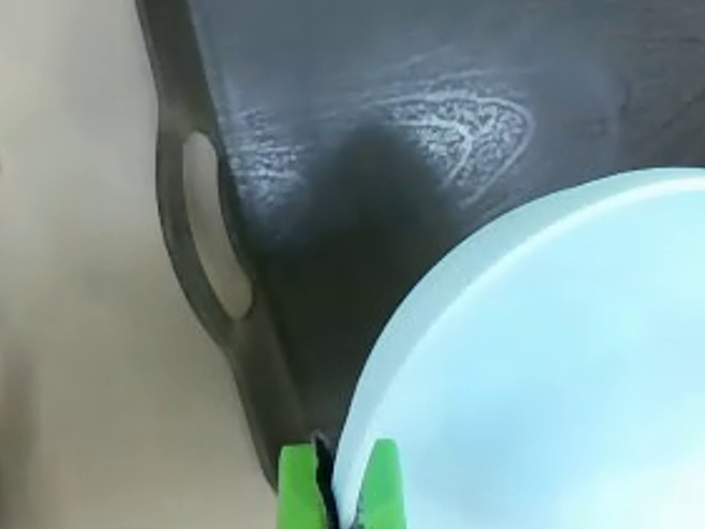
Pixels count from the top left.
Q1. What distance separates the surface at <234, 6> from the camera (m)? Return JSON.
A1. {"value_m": 0.393}

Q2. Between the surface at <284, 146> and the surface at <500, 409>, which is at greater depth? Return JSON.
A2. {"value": "surface at <284, 146>"}

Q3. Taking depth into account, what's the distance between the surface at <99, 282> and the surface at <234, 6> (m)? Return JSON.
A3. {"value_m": 0.140}

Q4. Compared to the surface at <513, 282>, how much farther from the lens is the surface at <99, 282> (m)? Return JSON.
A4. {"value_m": 0.228}

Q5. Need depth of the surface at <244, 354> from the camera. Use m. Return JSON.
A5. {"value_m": 0.421}

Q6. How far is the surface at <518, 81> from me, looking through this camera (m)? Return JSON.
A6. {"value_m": 0.418}

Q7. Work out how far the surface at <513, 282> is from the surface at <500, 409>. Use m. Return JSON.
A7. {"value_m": 0.030}

